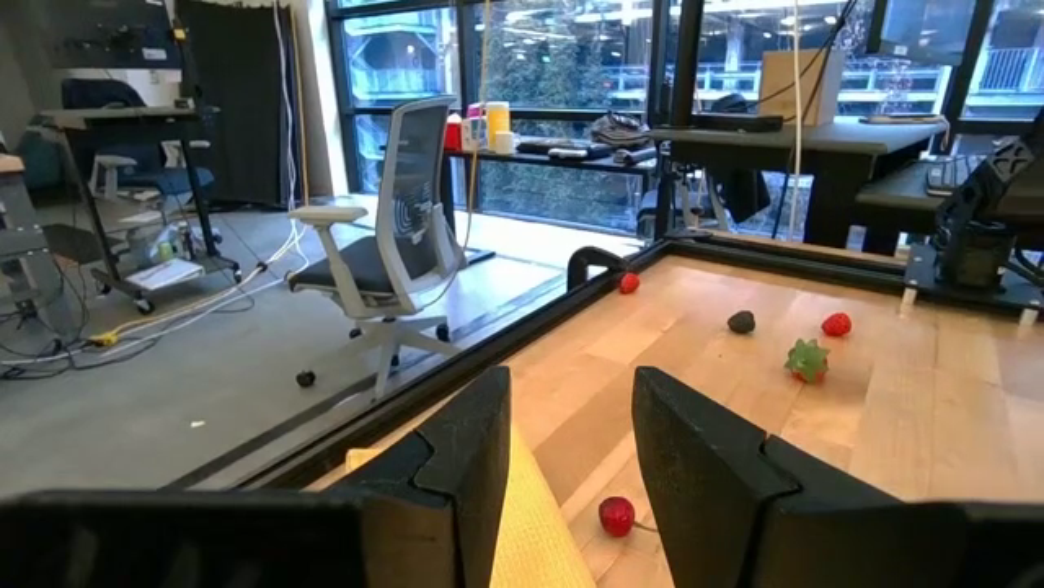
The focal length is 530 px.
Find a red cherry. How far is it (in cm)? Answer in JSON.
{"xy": [628, 283], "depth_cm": 67.1}
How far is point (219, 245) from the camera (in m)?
3.64
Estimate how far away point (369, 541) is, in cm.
3.6
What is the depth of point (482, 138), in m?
2.41
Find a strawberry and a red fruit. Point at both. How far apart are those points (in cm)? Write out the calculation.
Strawberry: pixel (806, 365), depth ≈ 46.5 cm
Red fruit: pixel (614, 508), depth ≈ 31.6 cm
Difference across the image ≈ 20.7 cm
Depth difference = 46.5 - 31.6 = 14.9 cm
Total distance = √(difference across the image² + depth difference²) = √(20.7² + 14.9²) = 25.5 cm
